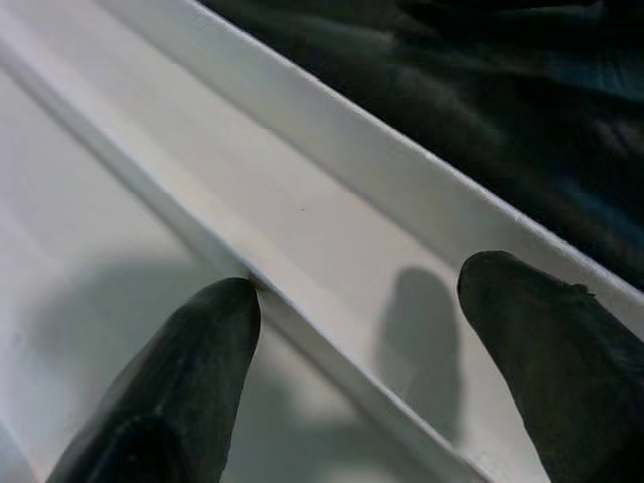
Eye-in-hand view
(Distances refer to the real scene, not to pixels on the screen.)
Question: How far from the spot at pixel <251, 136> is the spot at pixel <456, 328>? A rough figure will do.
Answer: That's roughly 10 cm.

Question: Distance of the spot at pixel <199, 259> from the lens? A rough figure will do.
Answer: Around 14 cm.

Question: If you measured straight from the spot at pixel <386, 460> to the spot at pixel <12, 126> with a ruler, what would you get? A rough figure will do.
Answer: I'd say 20 cm.

